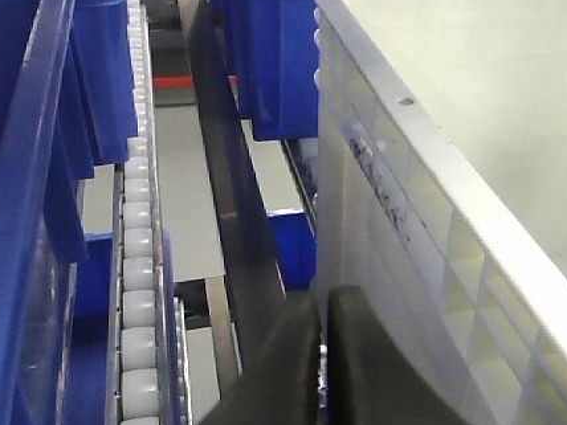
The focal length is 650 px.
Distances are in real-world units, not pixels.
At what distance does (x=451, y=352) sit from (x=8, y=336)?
149 millimetres

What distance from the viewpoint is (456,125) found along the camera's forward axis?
16.34 inches

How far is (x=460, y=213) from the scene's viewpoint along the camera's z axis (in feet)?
0.640

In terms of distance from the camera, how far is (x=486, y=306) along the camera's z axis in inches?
7.56

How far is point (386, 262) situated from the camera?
0.965 feet

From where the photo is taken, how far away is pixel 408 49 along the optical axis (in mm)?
378

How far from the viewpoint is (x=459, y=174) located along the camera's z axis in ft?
0.683

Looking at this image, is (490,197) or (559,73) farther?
(559,73)

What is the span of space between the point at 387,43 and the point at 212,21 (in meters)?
0.550

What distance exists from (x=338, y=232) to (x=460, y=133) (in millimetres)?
110

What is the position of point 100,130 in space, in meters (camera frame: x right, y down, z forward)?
(-0.159, -0.072, 0.577)

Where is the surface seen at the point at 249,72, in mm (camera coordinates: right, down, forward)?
(-32, -132, 610)

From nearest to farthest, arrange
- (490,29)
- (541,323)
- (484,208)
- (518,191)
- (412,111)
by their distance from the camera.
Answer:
1. (541,323)
2. (484,208)
3. (412,111)
4. (490,29)
5. (518,191)

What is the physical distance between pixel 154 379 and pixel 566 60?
0.312 meters

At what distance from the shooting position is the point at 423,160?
216mm

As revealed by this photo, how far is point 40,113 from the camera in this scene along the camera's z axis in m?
0.333

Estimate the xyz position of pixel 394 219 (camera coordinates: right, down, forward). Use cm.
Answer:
(4.5, 0.3, 26.6)

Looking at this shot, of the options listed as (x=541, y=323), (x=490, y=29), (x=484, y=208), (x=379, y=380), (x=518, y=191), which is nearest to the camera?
(x=379, y=380)

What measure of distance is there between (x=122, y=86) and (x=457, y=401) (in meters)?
0.417

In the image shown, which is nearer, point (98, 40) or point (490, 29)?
point (490, 29)

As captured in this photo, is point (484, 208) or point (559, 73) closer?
point (484, 208)

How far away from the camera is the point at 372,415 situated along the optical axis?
0.079 m

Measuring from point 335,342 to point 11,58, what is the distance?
46.4 centimetres
